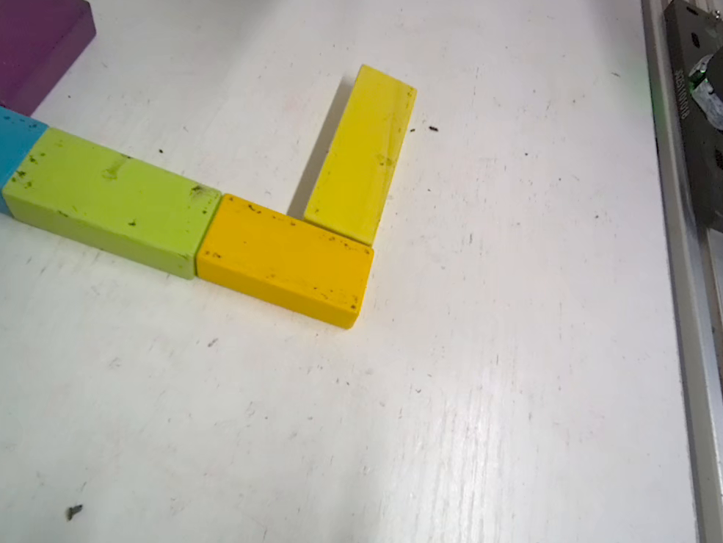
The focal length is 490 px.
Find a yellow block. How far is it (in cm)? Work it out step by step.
Pixel: (266, 254)
Endpoints: (207, 233), (364, 290)
Apparent size = sqrt((364 - 207)^2 + (290 - 233)^2) = 167 px
Real size ≈ 5.8 cm
Depth = focal length * real size / apparent size = 490 * 5.8 / 167 = 17.0 cm
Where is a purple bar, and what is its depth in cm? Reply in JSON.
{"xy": [16, 46], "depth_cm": 18.1}
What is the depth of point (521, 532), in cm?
18.0
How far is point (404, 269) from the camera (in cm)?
21.0
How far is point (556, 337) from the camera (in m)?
0.220
